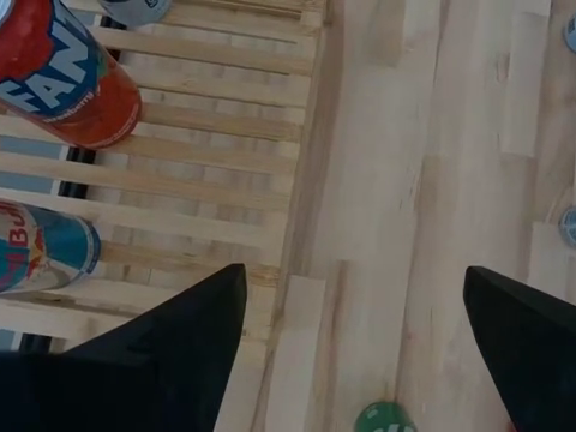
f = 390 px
Operator check: the blue Red Bull can at (19,247) left or right of TCP? left
How far must the jaws travel forward to reach the level of the blue Red Bull can at (19,247)? Use centimeters. Round it. Just the number. 8
